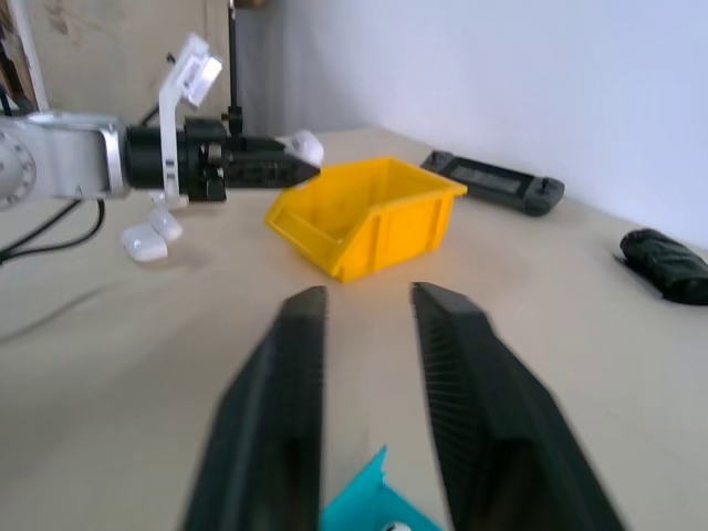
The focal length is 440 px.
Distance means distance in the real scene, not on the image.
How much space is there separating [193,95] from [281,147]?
7.5 cm

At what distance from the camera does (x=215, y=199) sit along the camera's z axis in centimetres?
34.3

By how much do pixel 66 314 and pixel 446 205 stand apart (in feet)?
1.253

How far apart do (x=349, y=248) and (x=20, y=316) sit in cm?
28.0

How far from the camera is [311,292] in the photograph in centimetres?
9.6

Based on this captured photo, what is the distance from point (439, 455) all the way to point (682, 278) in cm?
51.8

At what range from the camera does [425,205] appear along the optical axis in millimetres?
462

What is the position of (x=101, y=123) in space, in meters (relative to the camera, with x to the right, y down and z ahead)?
(-0.172, -0.099, 0.301)

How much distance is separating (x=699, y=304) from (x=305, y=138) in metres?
0.460

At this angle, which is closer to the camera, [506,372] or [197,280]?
[506,372]

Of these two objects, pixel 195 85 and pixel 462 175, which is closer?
pixel 195 85

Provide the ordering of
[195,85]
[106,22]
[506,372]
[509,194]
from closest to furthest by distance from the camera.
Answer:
1. [506,372]
2. [195,85]
3. [509,194]
4. [106,22]

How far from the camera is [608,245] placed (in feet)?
1.918

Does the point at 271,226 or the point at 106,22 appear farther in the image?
the point at 106,22

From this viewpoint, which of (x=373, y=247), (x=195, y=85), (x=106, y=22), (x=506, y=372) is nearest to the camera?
(x=506, y=372)

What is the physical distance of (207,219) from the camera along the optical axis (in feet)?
1.731

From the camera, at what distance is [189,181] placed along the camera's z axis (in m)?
0.333

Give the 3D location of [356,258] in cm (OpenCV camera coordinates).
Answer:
(0.8, -0.7, 42.9)

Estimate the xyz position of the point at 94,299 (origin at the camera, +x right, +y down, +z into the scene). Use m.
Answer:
(-0.223, 0.030, 0.380)

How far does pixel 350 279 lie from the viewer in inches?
17.31

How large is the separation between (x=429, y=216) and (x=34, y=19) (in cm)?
97.8

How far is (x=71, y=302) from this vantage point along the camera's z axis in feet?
1.226

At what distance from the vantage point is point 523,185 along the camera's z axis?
0.696 meters
